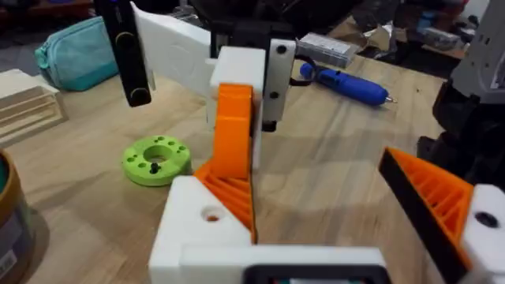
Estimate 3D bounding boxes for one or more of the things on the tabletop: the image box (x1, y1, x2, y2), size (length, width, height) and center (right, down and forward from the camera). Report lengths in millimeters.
1. green plastic ring: [122, 136, 192, 186]; [83, 82, 26]; [-130, 27, 389] mm

